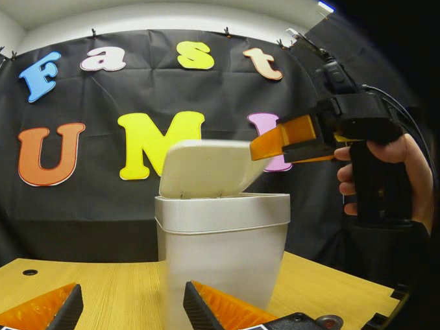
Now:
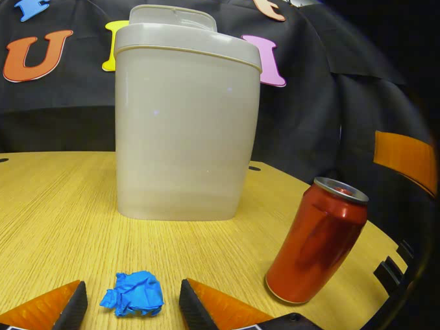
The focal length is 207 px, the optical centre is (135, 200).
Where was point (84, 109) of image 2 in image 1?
[108, 225]
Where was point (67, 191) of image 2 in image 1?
[118, 326]
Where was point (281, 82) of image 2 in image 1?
[287, 166]
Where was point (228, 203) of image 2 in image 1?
hidden
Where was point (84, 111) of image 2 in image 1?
[108, 226]
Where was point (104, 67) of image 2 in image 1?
[122, 175]
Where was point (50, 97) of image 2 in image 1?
[72, 207]
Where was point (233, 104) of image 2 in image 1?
[267, 263]
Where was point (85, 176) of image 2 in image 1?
[126, 304]
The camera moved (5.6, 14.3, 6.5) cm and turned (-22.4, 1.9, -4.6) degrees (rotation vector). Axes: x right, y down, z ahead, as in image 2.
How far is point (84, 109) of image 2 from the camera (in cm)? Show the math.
In image 1: (108, 225)
Lens distortion: too large to triangulate
Estimated depth ≈ 62.3 cm
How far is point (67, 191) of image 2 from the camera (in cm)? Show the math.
In image 1: (118, 326)
Lens distortion: too large to triangulate
Estimated depth ≈ 34.9 cm
